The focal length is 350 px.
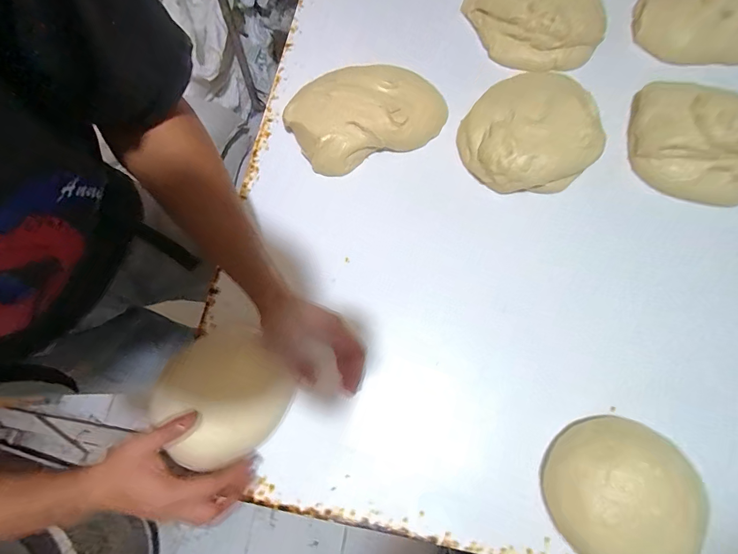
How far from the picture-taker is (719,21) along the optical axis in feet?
1.815

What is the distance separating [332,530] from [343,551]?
0.210 feet

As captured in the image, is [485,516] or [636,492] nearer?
[636,492]

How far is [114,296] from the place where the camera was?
0.505 metres

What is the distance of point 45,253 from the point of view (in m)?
0.282

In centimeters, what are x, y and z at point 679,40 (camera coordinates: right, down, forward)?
(52.0, -39.5, 59.0)

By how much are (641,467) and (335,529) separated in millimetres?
1055

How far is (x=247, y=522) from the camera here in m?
1.159

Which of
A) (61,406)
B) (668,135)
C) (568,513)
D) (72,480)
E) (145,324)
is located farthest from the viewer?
(61,406)

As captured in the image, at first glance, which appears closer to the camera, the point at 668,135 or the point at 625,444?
the point at 625,444

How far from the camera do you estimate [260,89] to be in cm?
157.4

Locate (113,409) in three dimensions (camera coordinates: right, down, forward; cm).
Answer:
(-91.9, 47.6, 127.2)

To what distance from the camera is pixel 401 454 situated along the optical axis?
47.9 centimetres

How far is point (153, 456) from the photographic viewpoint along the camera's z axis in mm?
366

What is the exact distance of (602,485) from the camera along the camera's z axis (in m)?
0.376

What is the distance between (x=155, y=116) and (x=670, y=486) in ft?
2.063

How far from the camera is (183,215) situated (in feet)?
1.271

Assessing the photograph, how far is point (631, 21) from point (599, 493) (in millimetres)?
756

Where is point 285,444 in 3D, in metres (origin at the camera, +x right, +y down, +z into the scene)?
(-0.112, 0.223, 0.471)

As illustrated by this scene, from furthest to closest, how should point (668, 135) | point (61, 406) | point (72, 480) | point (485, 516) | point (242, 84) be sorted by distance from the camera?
1. point (242, 84)
2. point (61, 406)
3. point (668, 135)
4. point (485, 516)
5. point (72, 480)

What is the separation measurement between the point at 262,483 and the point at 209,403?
0.140 metres

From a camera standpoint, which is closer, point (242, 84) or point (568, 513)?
point (568, 513)

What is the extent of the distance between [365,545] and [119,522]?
0.719 metres
